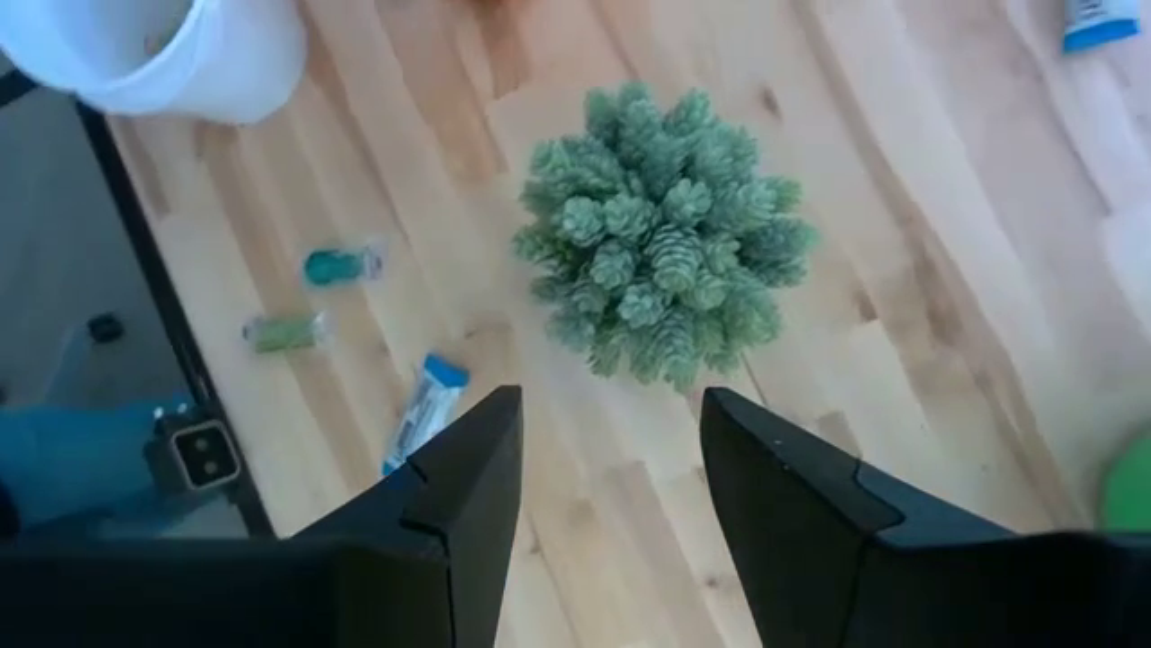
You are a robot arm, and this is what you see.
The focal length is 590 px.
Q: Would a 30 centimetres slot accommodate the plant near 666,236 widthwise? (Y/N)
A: Y
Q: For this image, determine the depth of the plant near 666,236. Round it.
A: Maybe 26 centimetres.
